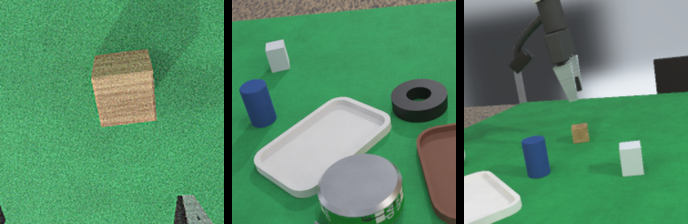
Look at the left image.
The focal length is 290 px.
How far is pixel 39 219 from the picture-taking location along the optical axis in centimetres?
25.4

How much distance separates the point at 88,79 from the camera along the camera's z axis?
0.17m

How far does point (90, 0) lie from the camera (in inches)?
5.83

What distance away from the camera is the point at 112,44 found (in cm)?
16.2

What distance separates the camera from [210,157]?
0.687 ft
